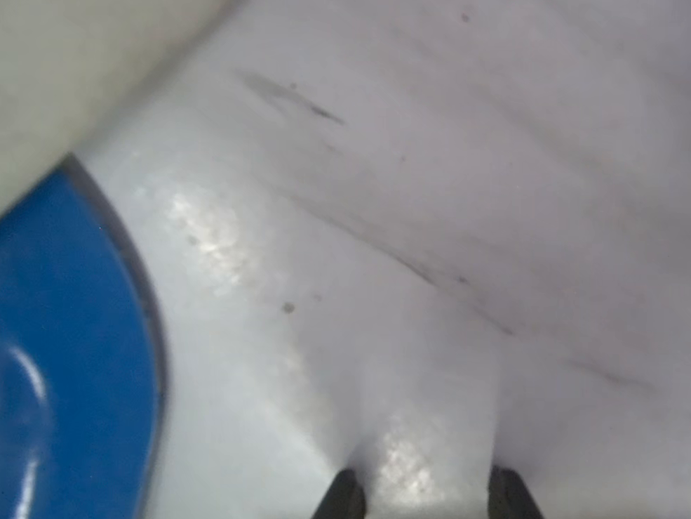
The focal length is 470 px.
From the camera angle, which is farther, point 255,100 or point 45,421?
point 45,421

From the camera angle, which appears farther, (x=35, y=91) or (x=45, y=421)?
(x=45, y=421)

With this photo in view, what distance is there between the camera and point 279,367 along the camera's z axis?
0.314 ft

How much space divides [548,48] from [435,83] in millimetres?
18

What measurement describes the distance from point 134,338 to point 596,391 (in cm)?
8.7

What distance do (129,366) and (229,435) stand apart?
0.89 inches

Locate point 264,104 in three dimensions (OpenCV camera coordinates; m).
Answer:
(-0.012, -0.023, 0.078)

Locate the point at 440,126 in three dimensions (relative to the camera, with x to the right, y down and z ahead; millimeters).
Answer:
(16, -20, 75)

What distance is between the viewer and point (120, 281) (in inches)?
3.61

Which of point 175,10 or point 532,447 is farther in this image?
point 532,447

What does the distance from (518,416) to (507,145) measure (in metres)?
0.05

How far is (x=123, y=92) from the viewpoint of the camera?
73mm

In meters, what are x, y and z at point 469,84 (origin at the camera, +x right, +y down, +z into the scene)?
(0.020, -0.026, 0.071)

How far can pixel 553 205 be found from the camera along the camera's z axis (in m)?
0.07

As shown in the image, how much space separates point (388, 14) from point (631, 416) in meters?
0.08

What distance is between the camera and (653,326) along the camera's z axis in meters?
0.08

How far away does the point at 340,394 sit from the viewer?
96 millimetres

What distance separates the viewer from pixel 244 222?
86 millimetres

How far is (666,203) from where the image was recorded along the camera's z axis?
2.81 inches

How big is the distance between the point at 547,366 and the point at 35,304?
93 mm

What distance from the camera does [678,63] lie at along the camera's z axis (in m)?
0.06
